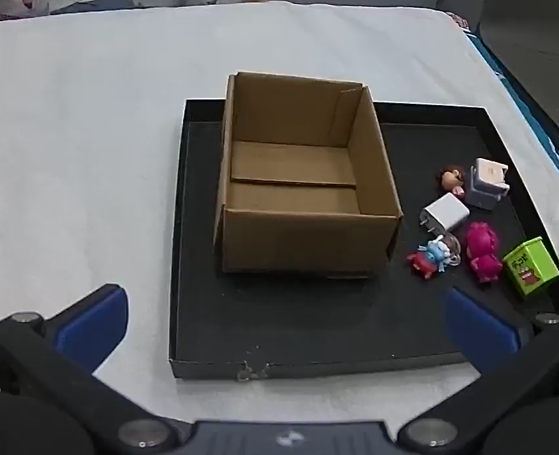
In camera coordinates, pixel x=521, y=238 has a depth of 56.3 centimeters.
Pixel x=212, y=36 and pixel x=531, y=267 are 59.8 centimeters apart.
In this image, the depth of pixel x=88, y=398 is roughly 7.1 centimeters.
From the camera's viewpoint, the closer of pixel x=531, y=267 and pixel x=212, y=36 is pixel x=531, y=267.
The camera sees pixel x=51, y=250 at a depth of 49.2 centimeters.
